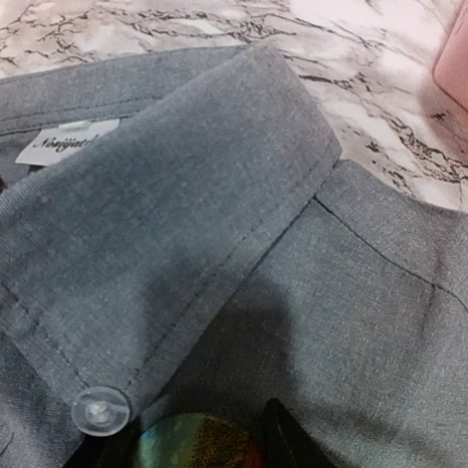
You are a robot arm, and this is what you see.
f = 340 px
<question>To center the garment button seen at (101, 409) on the gripper's axis, what sideways and vertical motion is required?
A. 0.019 m left; 0.031 m up
B. 0.019 m left; 0.031 m down</question>
<answer>A. 0.019 m left; 0.031 m up</answer>
